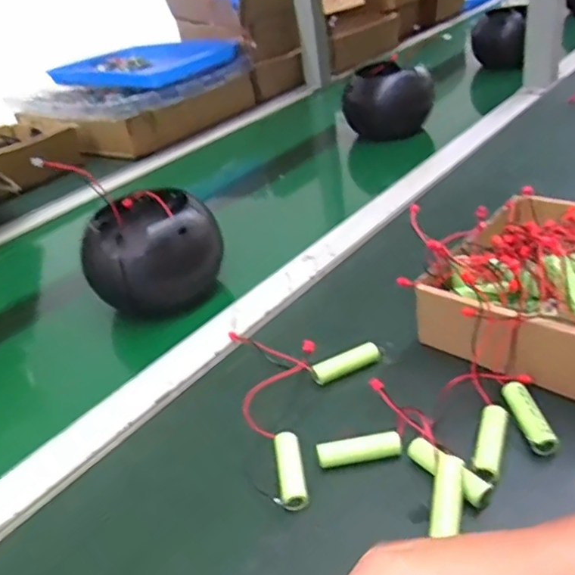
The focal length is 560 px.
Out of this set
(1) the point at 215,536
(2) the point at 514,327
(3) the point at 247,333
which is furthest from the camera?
(3) the point at 247,333

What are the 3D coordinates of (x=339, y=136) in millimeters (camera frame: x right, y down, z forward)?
(109, -320, 1218)

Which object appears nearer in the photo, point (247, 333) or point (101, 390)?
point (247, 333)

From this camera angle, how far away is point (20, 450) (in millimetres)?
814

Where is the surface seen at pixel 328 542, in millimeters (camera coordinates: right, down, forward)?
(23, 140, 305)

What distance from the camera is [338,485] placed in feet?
1.099

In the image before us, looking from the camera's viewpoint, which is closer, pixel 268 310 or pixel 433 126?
pixel 268 310

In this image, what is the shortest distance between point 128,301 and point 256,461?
0.222 meters

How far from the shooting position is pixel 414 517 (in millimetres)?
311

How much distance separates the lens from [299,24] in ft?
3.687

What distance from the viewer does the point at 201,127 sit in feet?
3.413

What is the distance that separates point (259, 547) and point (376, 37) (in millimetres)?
1361

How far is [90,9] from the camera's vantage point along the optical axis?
52.47 inches

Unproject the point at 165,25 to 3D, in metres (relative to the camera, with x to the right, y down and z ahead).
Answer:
(-0.288, -0.615, 1.344)

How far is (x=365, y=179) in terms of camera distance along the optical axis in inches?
35.64

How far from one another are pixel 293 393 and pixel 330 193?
893mm

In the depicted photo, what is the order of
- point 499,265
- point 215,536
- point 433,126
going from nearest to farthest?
point 215,536, point 499,265, point 433,126

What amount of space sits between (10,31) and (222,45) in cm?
57.7

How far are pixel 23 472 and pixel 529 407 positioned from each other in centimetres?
33.2

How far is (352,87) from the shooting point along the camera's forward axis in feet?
2.706

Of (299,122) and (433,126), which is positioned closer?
(299,122)

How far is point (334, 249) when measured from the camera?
0.575 meters

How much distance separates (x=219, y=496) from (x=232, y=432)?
47 millimetres
